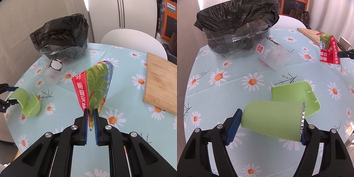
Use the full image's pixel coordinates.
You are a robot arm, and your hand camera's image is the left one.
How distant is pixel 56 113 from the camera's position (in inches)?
8.51

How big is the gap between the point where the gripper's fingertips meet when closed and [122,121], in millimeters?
96

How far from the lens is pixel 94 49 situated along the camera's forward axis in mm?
373

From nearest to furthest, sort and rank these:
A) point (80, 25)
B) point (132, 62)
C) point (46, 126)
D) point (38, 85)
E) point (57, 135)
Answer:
point (57, 135) → point (46, 126) → point (80, 25) → point (132, 62) → point (38, 85)

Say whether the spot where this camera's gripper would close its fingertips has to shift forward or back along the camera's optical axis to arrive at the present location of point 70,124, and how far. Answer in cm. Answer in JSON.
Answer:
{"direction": "forward", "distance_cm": 6.4}

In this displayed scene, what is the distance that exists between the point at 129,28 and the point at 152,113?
1.23 metres

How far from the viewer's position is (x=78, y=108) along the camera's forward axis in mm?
213

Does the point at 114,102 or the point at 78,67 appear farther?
the point at 78,67

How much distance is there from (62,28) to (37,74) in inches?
10.23

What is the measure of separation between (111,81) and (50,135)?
0.22 meters

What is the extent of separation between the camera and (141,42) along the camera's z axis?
32.8cm

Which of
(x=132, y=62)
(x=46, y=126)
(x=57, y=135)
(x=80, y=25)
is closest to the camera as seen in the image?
(x=57, y=135)

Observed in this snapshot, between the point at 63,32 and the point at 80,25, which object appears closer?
the point at 63,32

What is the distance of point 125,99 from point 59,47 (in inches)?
10.45

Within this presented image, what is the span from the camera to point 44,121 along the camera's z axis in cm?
20.7

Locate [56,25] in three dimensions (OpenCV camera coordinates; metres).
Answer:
(-0.093, -0.185, 0.180)

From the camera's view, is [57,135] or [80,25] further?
[80,25]

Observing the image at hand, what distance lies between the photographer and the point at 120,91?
220 mm

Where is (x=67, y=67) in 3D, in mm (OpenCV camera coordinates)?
(-84, -86, 326)

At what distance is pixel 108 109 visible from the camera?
0.20 metres

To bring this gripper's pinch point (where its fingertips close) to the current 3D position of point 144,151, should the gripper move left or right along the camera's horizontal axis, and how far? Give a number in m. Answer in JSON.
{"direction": "right", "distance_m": 0.045}

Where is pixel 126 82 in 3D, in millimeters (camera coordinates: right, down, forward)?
(114, -20, 234)

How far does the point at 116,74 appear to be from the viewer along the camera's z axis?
0.847 ft

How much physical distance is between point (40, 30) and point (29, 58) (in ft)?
1.73

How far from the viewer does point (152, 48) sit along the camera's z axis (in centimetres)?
29.1

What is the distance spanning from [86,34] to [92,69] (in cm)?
24.9

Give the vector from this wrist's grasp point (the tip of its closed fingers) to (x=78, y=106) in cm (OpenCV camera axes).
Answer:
(-2.9, 0.8, 8.9)
